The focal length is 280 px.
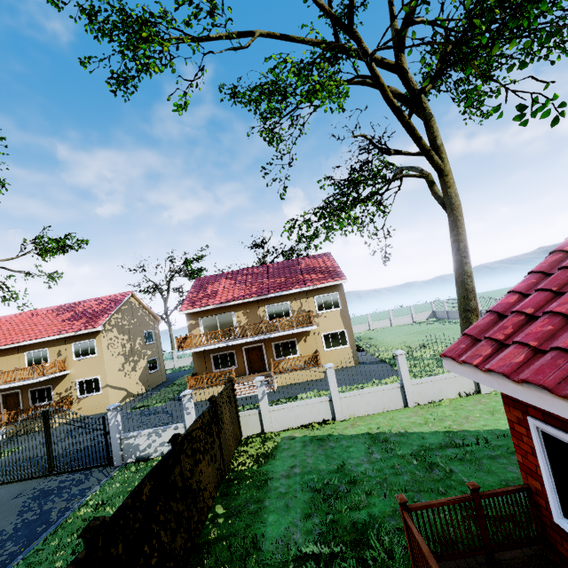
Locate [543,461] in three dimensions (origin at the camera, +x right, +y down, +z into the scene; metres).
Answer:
(3.53, 2.41, 3.86)

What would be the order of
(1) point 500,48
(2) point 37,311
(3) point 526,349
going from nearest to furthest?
(3) point 526,349, (1) point 500,48, (2) point 37,311

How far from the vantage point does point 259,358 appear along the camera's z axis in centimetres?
2267

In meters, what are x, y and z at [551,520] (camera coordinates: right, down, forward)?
(3.72, 3.29, 3.95)

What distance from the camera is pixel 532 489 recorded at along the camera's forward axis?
4215 millimetres

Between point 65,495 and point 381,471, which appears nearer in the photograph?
point 381,471

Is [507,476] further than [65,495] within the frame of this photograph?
No

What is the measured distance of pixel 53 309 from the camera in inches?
1093

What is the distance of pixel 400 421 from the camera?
430 inches

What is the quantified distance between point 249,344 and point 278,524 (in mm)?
16136

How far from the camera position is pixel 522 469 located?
4.34 metres

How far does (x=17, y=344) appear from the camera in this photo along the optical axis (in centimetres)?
2280

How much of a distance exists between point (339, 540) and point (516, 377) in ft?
17.6

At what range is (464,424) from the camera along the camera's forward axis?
32.0ft

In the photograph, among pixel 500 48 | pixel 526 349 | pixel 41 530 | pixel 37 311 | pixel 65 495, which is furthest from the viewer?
pixel 37 311

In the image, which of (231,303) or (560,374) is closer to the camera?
(560,374)

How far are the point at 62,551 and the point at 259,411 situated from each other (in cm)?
704

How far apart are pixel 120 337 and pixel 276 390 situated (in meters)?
15.8

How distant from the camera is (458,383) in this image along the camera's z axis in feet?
40.2

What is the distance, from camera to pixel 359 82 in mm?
20969

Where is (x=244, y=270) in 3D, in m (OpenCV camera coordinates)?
(-3.85, -1.34, 27.69)

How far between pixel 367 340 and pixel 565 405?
31.1m

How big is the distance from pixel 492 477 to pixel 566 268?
19.3 ft
